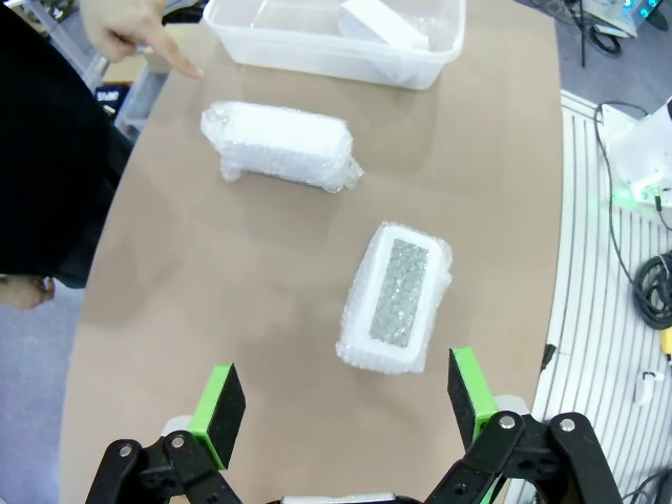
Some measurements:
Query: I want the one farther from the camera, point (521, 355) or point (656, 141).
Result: Point (656, 141)
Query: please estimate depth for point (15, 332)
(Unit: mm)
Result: Roughly 1312mm
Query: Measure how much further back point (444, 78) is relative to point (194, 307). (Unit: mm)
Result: Roughly 66mm
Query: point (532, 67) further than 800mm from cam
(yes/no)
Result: No
